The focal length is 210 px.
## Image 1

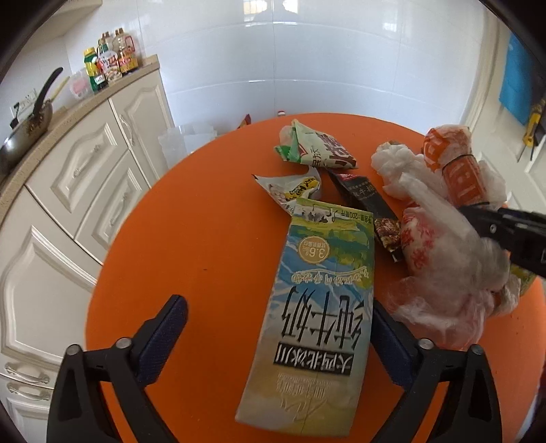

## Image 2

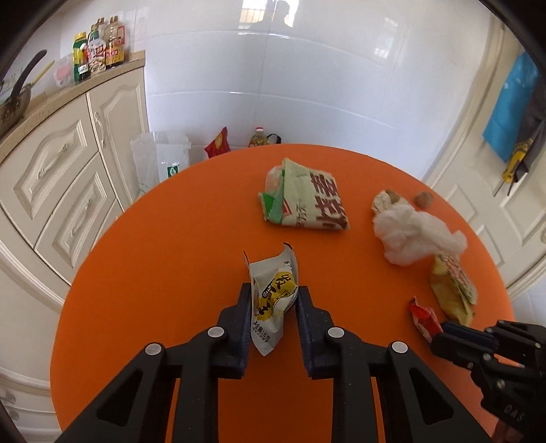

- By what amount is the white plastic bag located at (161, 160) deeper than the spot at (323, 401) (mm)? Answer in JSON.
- {"answer_mm": 565}
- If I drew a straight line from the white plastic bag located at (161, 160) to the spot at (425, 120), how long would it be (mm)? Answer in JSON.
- {"answer_mm": 1301}
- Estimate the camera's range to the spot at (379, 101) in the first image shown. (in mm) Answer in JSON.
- {"answer_mm": 704}
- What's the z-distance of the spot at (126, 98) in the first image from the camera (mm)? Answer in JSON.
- {"answer_mm": 544}
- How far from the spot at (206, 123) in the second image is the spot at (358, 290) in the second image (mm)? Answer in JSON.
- {"answer_mm": 962}
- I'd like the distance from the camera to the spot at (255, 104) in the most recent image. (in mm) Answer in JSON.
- {"answer_mm": 811}
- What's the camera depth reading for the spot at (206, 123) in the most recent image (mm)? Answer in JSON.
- {"answer_mm": 859}
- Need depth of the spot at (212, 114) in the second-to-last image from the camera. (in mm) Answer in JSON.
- {"answer_mm": 810}
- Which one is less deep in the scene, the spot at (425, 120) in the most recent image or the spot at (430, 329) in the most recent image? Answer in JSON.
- {"answer": "spot at (430, 329) in the most recent image"}
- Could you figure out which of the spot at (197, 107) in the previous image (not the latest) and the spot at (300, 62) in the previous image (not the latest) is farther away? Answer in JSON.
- {"answer": "spot at (197, 107) in the previous image (not the latest)"}
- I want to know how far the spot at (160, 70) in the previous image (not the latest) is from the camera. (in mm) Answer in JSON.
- {"answer_mm": 610}
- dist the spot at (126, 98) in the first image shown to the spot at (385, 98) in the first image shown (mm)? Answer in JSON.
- {"answer_mm": 1044}
